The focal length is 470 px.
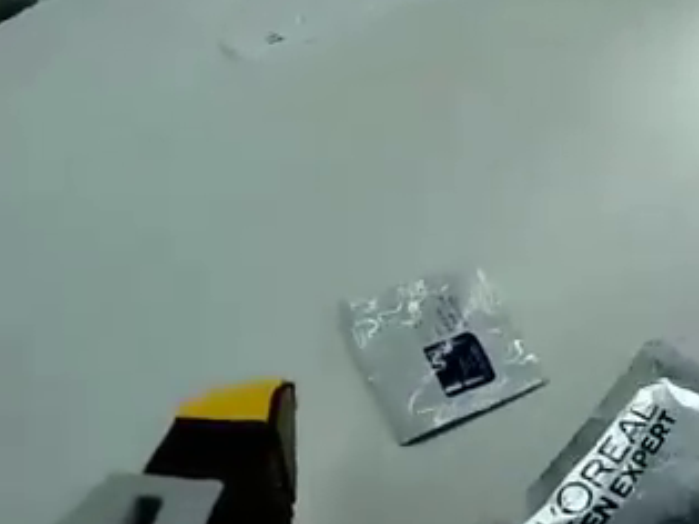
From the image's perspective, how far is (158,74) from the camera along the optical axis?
14.25 inches

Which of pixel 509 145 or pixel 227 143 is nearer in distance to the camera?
pixel 509 145

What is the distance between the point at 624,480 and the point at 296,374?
12.8cm

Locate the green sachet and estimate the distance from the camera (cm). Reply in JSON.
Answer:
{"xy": [633, 482], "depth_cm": 13.1}

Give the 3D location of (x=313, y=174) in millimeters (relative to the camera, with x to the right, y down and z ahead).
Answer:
(-20, -47, 257)

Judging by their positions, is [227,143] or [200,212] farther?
[227,143]

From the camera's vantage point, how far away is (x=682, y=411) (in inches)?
5.55

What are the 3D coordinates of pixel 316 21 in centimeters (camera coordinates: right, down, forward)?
(-4.1, -21.3, 38.9)

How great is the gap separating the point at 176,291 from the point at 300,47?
235 mm

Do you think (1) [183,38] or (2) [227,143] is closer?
(2) [227,143]

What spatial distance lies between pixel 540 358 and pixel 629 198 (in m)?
0.11

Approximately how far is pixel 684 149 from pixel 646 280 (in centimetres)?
11.6

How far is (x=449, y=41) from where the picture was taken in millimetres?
340

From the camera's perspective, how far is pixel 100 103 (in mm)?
346

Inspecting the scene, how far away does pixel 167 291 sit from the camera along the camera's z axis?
22.0 cm

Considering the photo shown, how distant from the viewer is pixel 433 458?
158mm

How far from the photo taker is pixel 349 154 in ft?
0.87

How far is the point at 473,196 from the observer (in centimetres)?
23.2
